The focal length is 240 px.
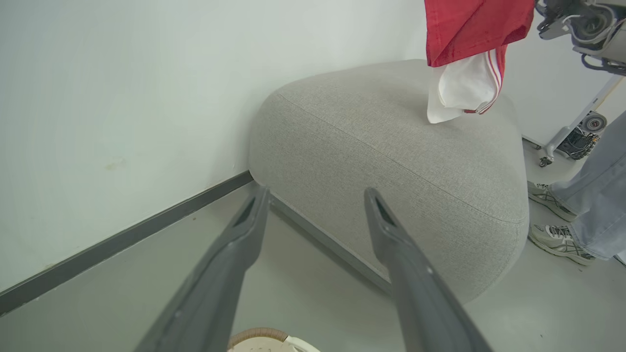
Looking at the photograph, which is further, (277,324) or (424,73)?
(424,73)

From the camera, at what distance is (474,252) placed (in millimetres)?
361

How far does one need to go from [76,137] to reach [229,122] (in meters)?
0.273

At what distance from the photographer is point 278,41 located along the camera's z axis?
50.9 cm

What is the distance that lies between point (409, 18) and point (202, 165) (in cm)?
100.4

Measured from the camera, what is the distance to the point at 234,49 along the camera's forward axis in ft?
1.450

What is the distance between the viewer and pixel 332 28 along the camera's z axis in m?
0.616

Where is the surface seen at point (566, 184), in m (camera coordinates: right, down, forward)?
(1.086, -0.016, 0.965)

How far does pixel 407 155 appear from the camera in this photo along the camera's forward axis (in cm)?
39.7

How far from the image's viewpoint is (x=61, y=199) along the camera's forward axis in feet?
1.124

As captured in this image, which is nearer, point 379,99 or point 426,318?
point 426,318

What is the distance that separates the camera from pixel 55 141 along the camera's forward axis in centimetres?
29.9

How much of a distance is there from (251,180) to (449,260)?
0.556 metres

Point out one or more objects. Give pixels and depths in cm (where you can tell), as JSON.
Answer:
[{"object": "white panel", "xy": [464, 85], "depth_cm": 37.4}, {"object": "wheeled stand", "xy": [559, 138]}, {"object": "seat", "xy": [391, 147], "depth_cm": 40.4}]

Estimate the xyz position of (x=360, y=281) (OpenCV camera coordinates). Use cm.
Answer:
(11.3, 22.8, 57.3)

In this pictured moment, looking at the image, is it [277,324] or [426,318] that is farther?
[277,324]

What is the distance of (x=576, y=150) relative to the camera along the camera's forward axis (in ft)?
4.788

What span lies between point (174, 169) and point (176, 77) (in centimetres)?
18.7
